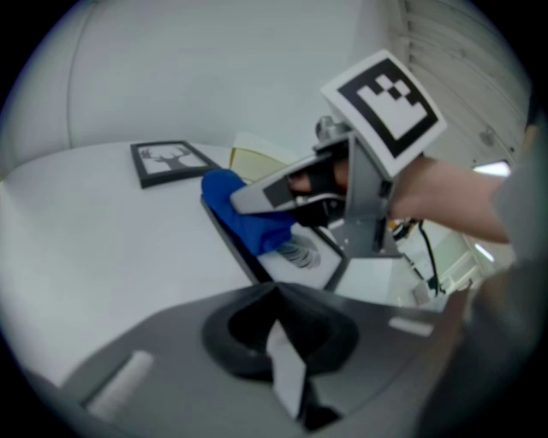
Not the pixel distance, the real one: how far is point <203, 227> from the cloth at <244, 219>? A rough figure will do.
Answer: Approximately 5 cm.
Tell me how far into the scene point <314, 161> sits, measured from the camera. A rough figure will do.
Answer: About 10 cm.
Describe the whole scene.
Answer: A fisheye view shows a white surface with dark-framed pictures on it. A hand-operated metal gripper with a black-and-white square marker holds a blue cloth against one of the frames. Part of a person's arm is visible on the right, and a dark grey gripper part fills the bottom of the view.
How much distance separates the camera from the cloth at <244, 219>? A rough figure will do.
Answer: Approximately 14 cm.
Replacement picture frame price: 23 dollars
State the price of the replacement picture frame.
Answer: 23 dollars
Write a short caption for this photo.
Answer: A hand-held gripper presses a blue cloth to a framed picture on a white surface.
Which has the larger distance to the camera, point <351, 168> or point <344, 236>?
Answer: Point <344, 236> lies farther out.
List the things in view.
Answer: In view are a blue cloth, black-framed pictures, a pale yellow flat item, a metal gripper with a square marker, a person's arm and a white surface.
